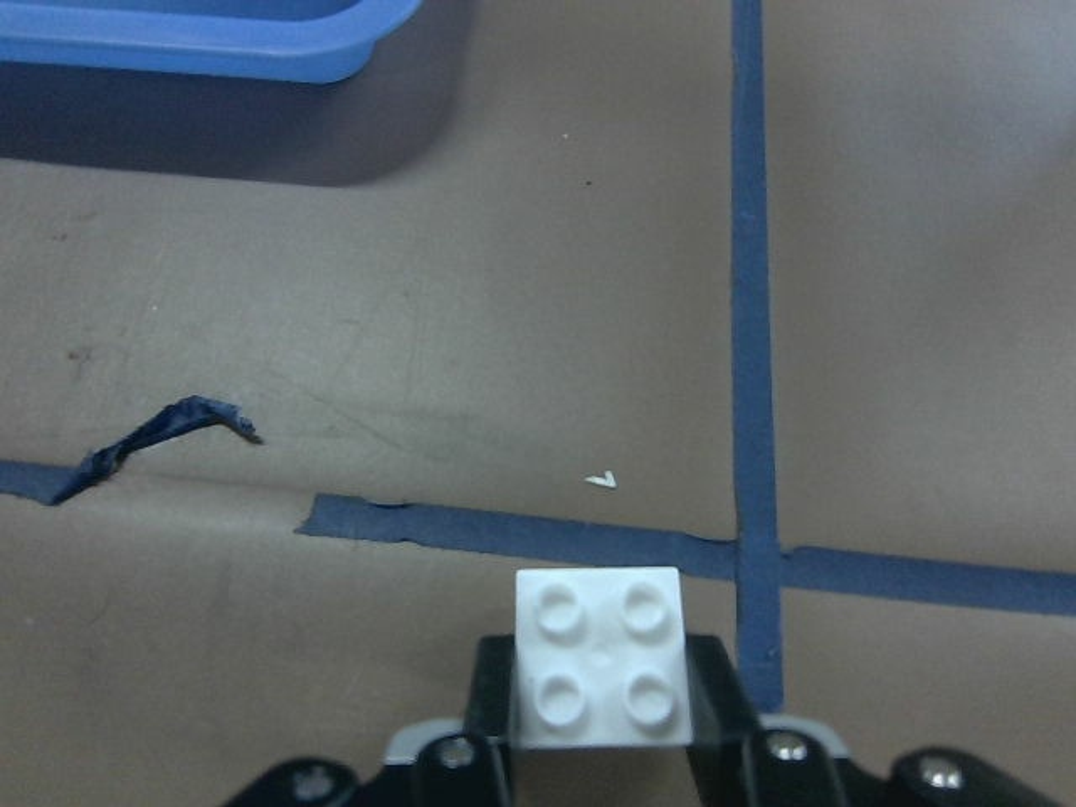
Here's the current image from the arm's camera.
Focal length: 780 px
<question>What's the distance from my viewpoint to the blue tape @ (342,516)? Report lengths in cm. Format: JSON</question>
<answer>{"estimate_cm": 18.4}</answer>
